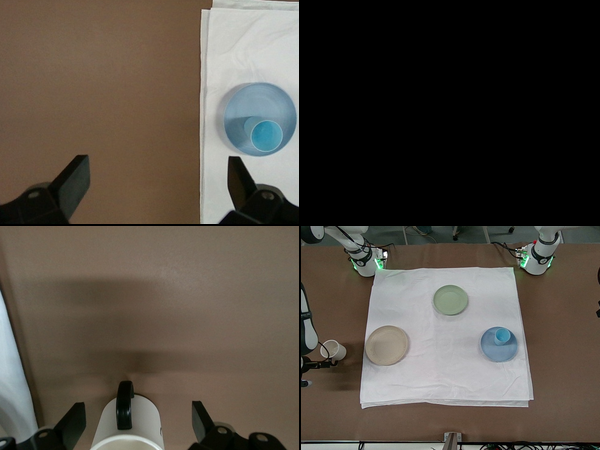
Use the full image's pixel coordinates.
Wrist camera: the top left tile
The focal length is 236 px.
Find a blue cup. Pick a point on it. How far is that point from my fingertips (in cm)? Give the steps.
Where the fingertips would meet: pixel (158, 169), depth ≈ 16.4 cm
Blue cup: pixel (265, 134), depth ≈ 59.3 cm
Forward = object depth − fingertip depth = 59.3 − 16.4 = 42.9 cm
Right of the fingertips ≈ 24.4 cm
Down from the fingertips ≈ 7.3 cm
Straight-line distance = √(forward² + right² + down²) = √(42.9² + 24.4² + 7.3²) = 49.9 cm
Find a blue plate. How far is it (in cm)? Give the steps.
Position in the image: (261, 105)
Edges: (259, 82), (259, 156)
Size in pixels = 156 − 82 = 74 px
True size ≈ 19.8 cm
Depth = focal length × true size ÷ size in pixels = 236 × 19.8 ÷ 74 = 63.1 cm
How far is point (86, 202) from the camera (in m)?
0.633
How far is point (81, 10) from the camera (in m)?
0.613
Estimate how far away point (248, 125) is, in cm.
60.3
